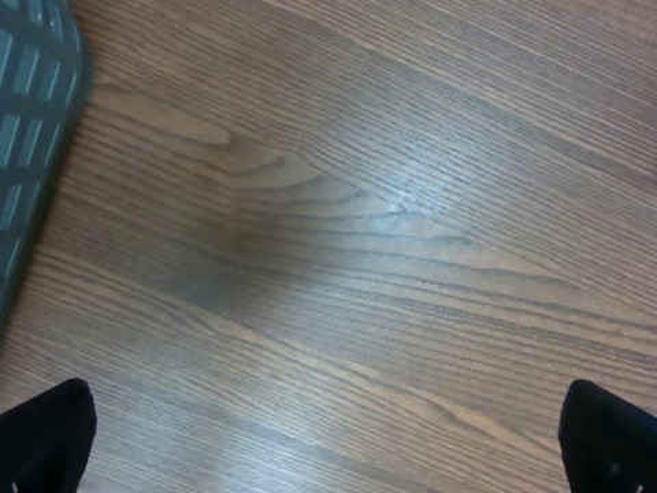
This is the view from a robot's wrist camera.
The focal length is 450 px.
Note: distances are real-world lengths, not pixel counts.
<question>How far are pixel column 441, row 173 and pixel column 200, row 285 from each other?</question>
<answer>7.5 inches</answer>
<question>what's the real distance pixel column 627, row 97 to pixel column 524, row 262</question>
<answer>5.4 inches</answer>
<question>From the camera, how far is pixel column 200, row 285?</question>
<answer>12.5 inches</answer>
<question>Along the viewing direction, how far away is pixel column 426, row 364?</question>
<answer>13.3 inches</answer>
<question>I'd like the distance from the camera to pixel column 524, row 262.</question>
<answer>13.1 inches</answer>
